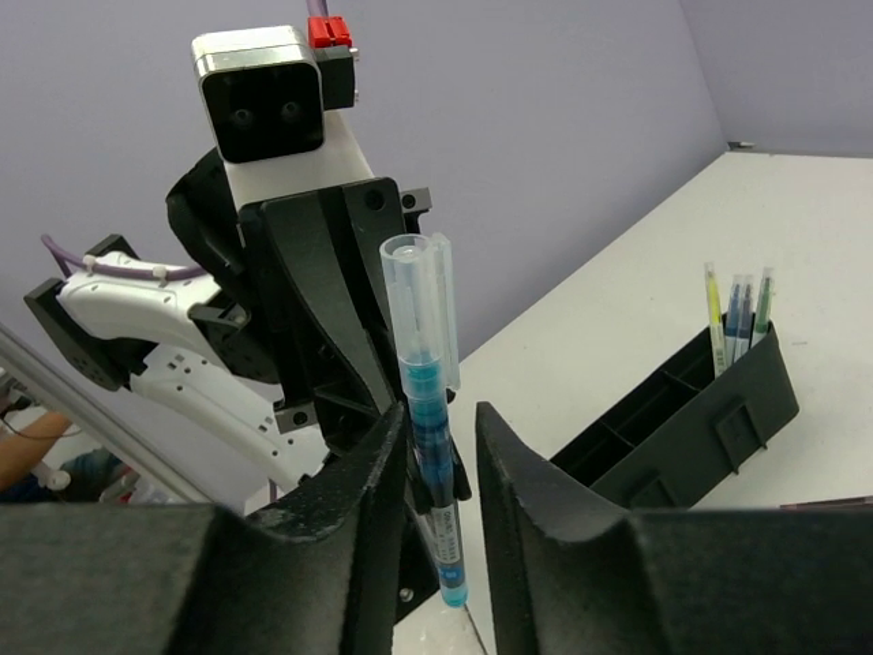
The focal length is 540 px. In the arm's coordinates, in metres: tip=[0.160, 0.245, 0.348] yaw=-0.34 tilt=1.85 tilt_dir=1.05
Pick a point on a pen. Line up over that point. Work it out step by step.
Pen: at (416, 262)
Going straight down, the gripper lands at: (442, 400)
Gap right in the image ≈ 0.017 m (measured parallel to the ground, though from here the point appears left of the landing spot)
Gap up in the image ≈ 0.001 m
Image right, in the arm's axes = (cos(yaw), sin(yaw)) = (cos(-0.34), sin(-0.34)) = (0.943, -0.333)
Image up, in the arm's axes = (-sin(yaw), cos(yaw)) = (0.333, 0.943)
Move = gap right · image right + gap up · image up = 0.017 · (0.943, -0.333) + 0.001 · (0.333, 0.943) = (0.016, -0.005) m
Goal = tip + move = (0.160, 0.245) + (0.016, -0.005) = (0.176, 0.240) m
Distance to move = √(0.016² + (-0.005)²) = 0.017 m
Lined up before the move (within 0.02 m)? 0.017 < 0.02, so yes
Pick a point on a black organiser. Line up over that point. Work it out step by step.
Black organiser: at (684, 430)
Going straight down, the gripper lands at: (442, 400)
Gap right in the image ≈ 0.056 m
Gap up in the image ≈ 0.200 m (measured parallel to the ground, though from here the point appears below the landing spot)
Image right, in the arm's axes = (cos(yaw), sin(yaw)) = (cos(-0.34), sin(-0.34)) = (0.943, -0.333)
Image up, in the arm's axes = (-sin(yaw), cos(yaw)) = (0.333, 0.943)
Move = gap right · image right + gap up · image up = 0.056 · (0.943, -0.333) + 0.200 · (0.333, 0.943) = (0.119, 0.170) m
Goal = tip + move = (0.160, 0.245) + (0.119, 0.170) = (0.279, 0.415) m
Distance to move = √(0.119² + 0.170²) = 0.208 m
Lined up before the move (within 0.02 m)? 0.208 ≥ 0.02, so no
